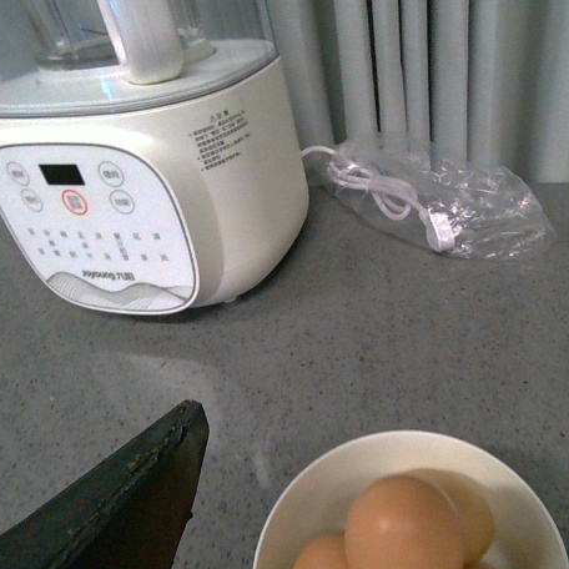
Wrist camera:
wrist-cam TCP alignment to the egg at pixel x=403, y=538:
right 0.6 centimetres, down 7.8 centimetres
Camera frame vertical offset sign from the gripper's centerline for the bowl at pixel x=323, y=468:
down
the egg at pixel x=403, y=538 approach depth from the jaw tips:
2.7 centimetres
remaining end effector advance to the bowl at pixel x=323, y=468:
8.2 centimetres
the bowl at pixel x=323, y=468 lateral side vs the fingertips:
left
